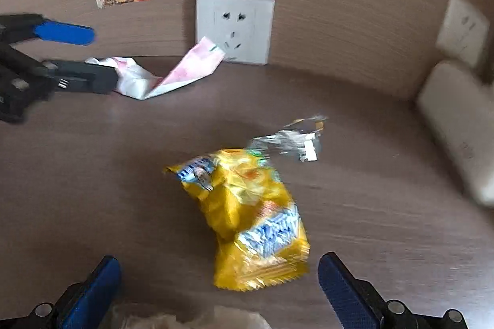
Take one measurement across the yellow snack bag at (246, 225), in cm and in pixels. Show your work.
True size: about 7.3 cm
Endpoints: (215, 151), (272, 286)
Apparent size = sqrt((272 - 215)^2 + (286 - 151)^2) = 147 px
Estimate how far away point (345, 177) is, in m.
0.158
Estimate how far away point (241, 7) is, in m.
0.210
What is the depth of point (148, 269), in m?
0.115
